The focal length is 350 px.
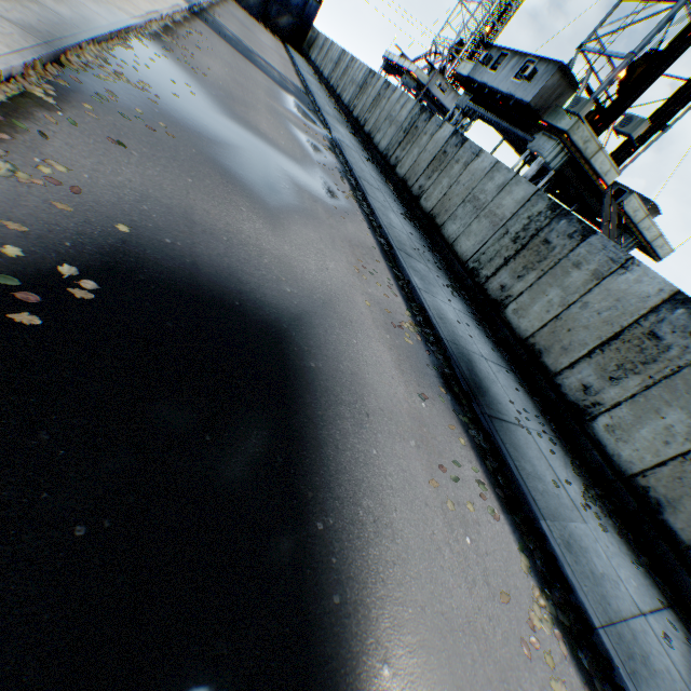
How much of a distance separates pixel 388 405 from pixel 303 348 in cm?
142

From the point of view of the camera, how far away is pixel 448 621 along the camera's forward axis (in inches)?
123

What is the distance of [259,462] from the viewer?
3.04 meters

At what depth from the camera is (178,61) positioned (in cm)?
995

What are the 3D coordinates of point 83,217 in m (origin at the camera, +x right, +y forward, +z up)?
(-2.82, 3.72, 1.38)

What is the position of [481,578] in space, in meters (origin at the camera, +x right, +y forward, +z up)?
(1.45, 3.70, -2.49)

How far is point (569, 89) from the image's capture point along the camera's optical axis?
1614 centimetres

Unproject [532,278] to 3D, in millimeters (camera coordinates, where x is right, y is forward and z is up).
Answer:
(5066, 9344, 1825)

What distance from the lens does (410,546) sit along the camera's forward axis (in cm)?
342

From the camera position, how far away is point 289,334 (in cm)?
454

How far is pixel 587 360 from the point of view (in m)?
7.66

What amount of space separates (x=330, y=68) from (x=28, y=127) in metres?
38.3

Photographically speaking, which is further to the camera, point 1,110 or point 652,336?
point 652,336

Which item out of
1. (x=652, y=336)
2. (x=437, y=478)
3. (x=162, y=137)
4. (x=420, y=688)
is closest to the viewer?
(x=420, y=688)

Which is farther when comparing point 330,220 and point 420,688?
point 330,220

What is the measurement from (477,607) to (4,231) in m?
5.63

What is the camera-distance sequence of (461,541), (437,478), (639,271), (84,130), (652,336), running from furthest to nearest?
(639,271)
(652,336)
(84,130)
(437,478)
(461,541)

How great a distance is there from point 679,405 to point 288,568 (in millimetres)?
7422

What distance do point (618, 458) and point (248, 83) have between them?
17.2 meters

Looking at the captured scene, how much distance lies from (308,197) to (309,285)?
4158 mm

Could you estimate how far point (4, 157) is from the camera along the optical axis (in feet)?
11.9

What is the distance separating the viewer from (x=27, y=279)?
2881mm

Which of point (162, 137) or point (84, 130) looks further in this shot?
point (162, 137)
